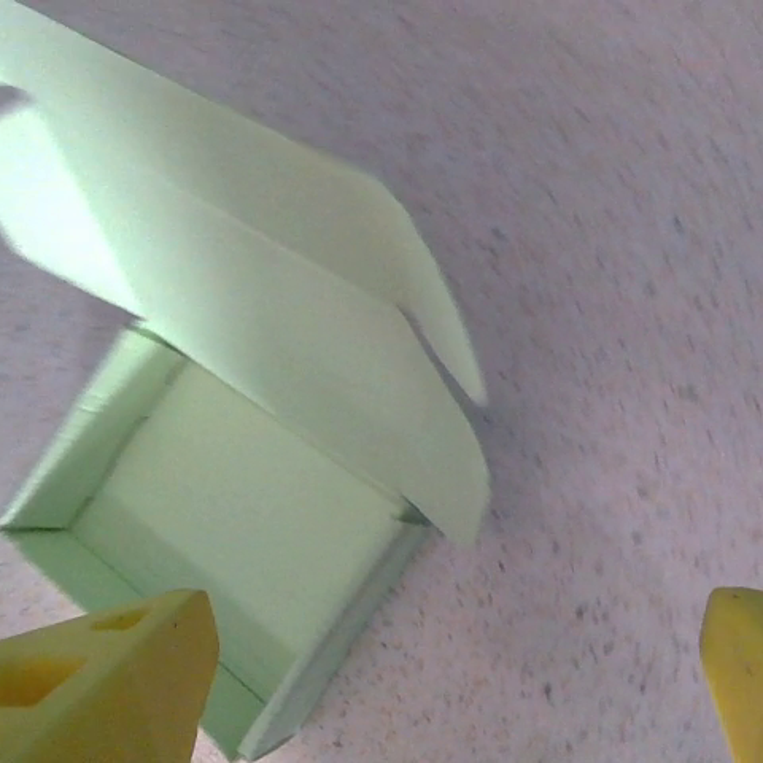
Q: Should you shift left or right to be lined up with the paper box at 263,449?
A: With respect to the fingers, the paper box at 263,449 is located on the left.
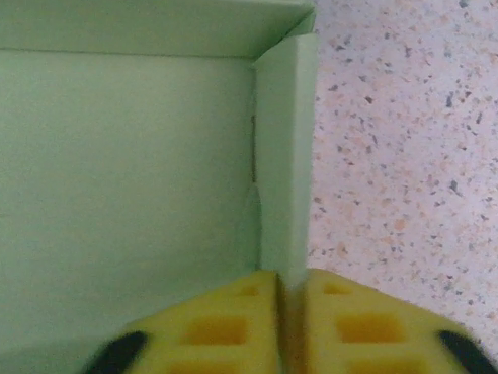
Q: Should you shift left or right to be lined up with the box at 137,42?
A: With respect to the fingers, the box at 137,42 is located on the left.
